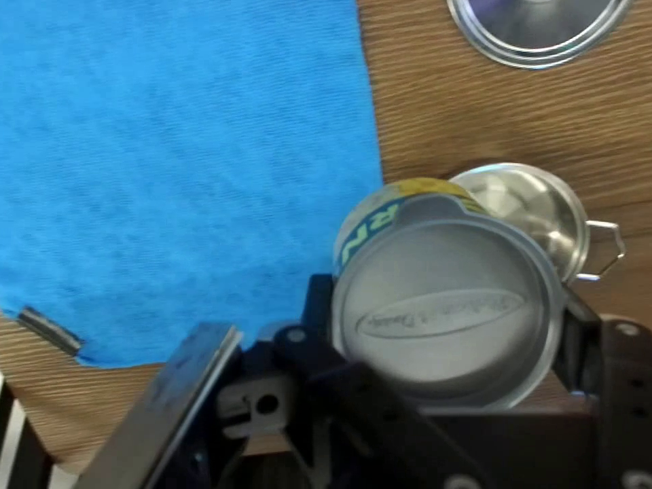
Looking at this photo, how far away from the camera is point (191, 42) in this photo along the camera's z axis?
0.946 feet

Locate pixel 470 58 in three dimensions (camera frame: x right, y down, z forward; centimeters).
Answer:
(8.1, -10.4, 27.6)

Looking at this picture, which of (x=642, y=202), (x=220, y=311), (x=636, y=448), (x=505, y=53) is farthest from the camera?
(x=220, y=311)

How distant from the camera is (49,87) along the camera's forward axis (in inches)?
12.20

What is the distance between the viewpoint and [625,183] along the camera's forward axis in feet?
0.955

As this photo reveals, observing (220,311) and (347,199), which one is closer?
(347,199)

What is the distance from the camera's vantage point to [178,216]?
1.089 feet

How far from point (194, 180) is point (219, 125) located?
40mm

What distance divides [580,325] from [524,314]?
0.052 ft

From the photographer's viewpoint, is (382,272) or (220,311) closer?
(382,272)

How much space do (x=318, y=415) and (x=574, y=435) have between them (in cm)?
4.7

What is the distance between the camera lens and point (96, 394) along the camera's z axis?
1.355 ft

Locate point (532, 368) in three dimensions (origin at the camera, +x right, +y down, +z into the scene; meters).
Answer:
(0.060, 0.036, 0.141)

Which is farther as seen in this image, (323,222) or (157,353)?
(157,353)

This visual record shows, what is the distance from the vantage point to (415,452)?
0.072m

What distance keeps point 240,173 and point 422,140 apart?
11.4cm

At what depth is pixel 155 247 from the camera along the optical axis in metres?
0.343

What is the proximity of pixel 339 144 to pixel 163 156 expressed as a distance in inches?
4.36

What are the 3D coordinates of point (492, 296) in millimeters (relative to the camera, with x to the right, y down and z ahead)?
(47, 15, 140)

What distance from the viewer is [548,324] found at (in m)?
0.143

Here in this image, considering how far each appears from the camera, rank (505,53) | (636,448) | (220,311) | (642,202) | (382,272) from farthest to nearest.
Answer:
(220,311) → (642,202) → (505,53) → (382,272) → (636,448)

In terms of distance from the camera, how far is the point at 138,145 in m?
0.316

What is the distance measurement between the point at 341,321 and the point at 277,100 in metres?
0.188
